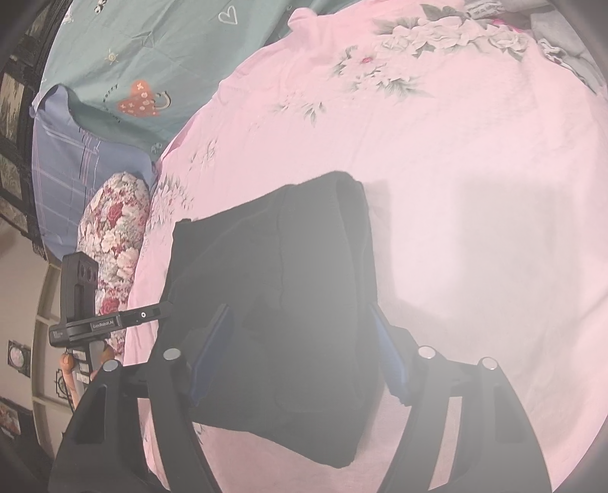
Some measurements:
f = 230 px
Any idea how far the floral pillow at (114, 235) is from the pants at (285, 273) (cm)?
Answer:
62.5 cm
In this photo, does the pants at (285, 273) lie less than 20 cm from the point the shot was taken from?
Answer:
yes
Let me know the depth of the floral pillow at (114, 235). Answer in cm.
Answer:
49.5 cm
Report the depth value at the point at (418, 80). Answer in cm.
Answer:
15.9 cm
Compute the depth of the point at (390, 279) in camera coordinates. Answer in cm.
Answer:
12.5 cm
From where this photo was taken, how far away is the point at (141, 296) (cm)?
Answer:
41.2 cm
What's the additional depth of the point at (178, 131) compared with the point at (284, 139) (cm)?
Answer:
32.3 cm
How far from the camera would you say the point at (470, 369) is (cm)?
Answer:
6.3 cm
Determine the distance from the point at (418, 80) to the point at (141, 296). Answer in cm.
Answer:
58.4 cm
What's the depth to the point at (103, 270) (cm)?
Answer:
45.8 cm
